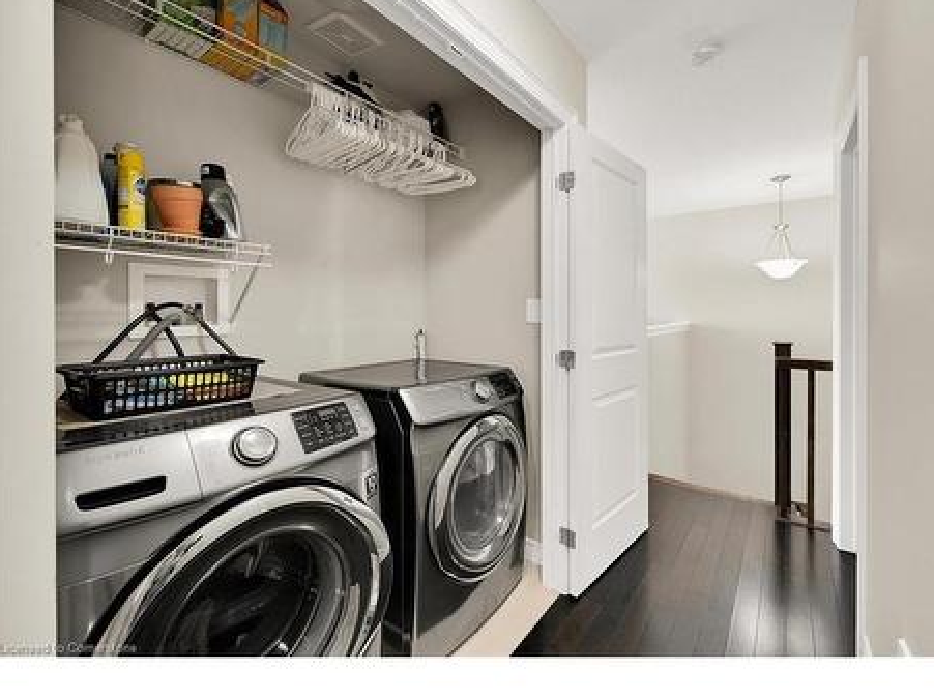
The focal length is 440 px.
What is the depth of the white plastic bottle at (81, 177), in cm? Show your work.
Edge pixels: (77, 116), (77, 224)
Actual span ≈ 24.8 cm
Span in pixels = 224 − 116 = 108 px
Depth = focal length × actual span ÷ span in pixels = 440 × 24.8 ÷ 108 = 101.0 cm
